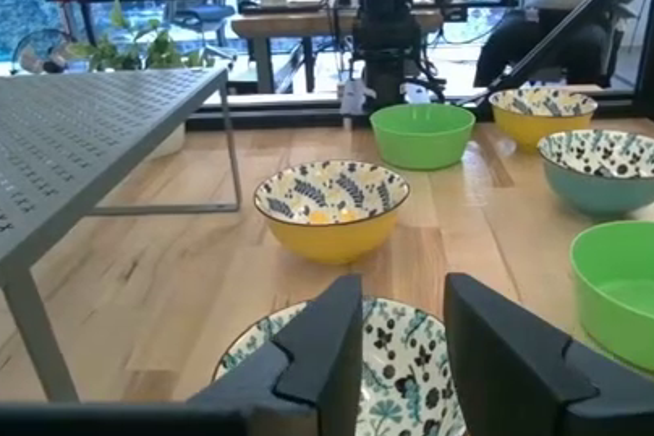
**Question:** I'm wondering whether the yellow-patterned bowl seen at x=331, y=201 is less wide than 20 centimeters.
**Answer:** yes

**Question:** For this photo, is the green bowl seen at x=413, y=148 or the yellow-patterned bowl seen at x=331, y=201 closer to the camera?
**Answer:** yellow-patterned bowl

**Question:** What's the length of the vector from the yellow-patterned bowl seen at x=331, y=201 to the green bowl seen at x=413, y=148? (in centimeters) Just the number.
**Answer:** 14.4

